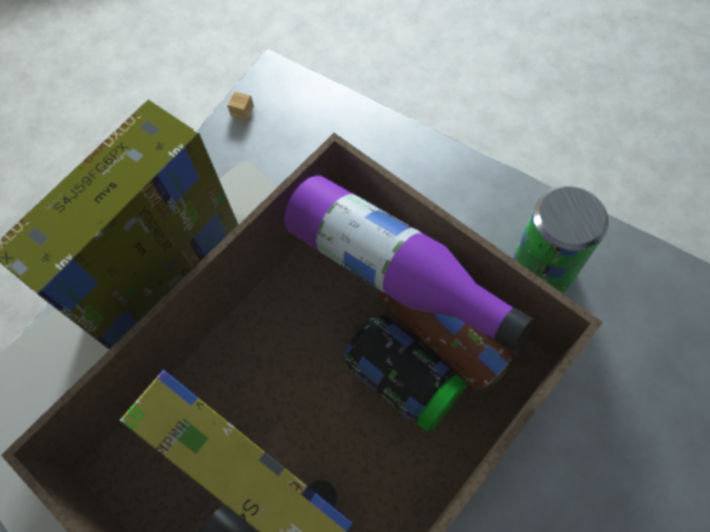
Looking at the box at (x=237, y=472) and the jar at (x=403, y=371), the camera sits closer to the box.
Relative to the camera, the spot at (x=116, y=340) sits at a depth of 64.9 cm.
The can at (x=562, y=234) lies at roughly 59.5 cm from the camera.
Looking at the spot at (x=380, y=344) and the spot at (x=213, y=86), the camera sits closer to the spot at (x=380, y=344).
